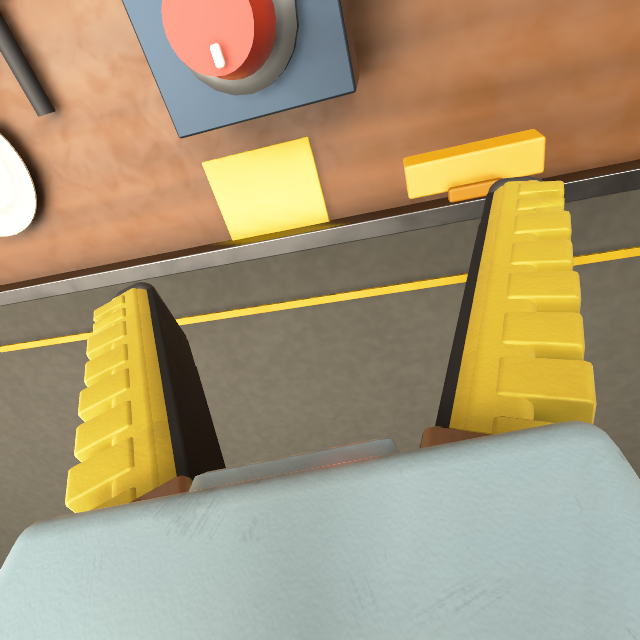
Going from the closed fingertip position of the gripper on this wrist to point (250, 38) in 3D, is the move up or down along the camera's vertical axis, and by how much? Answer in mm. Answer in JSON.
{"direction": "up", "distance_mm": 141}

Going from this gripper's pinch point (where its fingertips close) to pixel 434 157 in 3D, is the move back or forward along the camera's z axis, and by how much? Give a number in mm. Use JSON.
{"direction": "forward", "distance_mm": 150}

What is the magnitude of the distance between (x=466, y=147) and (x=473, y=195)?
34mm

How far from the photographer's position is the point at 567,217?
0.10 meters

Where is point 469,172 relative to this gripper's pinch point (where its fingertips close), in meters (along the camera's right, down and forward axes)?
(0.102, -0.085, 0.147)

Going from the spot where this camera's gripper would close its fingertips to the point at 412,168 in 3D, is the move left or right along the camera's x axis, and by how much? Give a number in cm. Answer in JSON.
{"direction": "right", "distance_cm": 6.4}

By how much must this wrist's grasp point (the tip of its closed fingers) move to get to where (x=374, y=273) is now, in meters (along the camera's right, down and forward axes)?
(0.187, -0.143, 1.298)

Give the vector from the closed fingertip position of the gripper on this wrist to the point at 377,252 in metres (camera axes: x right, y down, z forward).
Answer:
(0.191, -0.208, 1.250)

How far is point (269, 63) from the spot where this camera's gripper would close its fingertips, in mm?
209

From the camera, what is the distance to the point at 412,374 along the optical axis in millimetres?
1697

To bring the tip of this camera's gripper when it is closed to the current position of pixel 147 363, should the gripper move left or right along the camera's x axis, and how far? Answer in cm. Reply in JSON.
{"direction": "left", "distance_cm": 4.2}

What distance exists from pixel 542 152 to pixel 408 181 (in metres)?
0.09

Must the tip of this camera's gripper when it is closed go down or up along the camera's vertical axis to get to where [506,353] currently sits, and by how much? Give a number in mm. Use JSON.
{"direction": "down", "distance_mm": 22}

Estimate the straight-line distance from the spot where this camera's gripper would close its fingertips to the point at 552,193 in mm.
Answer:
70

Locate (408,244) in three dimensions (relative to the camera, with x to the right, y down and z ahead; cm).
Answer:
(28.7, -24.5, 136.1)

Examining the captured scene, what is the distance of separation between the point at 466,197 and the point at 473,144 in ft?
0.12

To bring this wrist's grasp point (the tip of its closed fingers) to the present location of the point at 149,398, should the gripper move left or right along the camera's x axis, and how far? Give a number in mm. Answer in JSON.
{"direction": "left", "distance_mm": 37}

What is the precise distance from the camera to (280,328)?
5.331ft

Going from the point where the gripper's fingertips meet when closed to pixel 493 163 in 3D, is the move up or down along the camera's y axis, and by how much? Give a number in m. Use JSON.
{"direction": "up", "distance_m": 0.089}

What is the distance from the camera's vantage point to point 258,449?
82.87 inches
